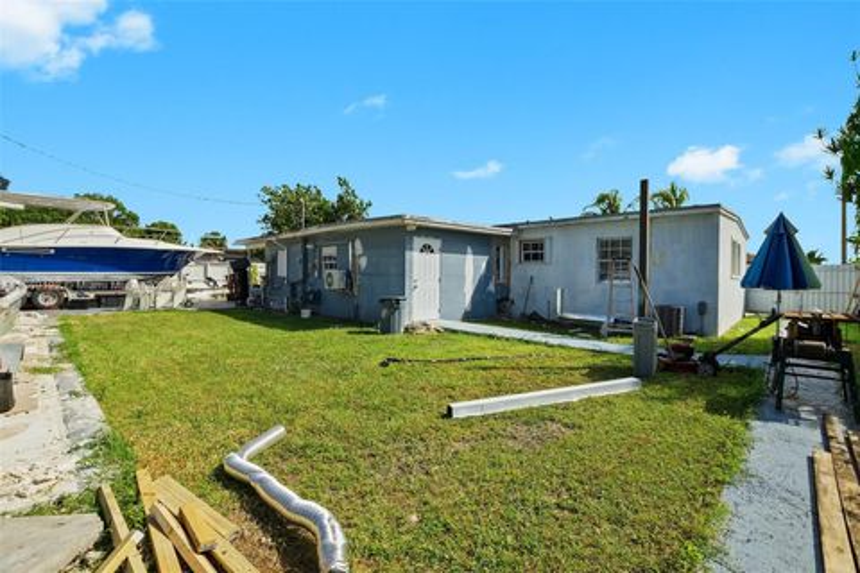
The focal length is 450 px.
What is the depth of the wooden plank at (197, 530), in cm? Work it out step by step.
Edges: (185, 502), (211, 550)
Real size ≈ 29.4 cm
Apparent size = √((211 - 185)² + (550 - 502)²) = 55 px
Distance from the camera = focal length × real size / apparent size = 450 × 29.4 / 55 = 240.5 cm
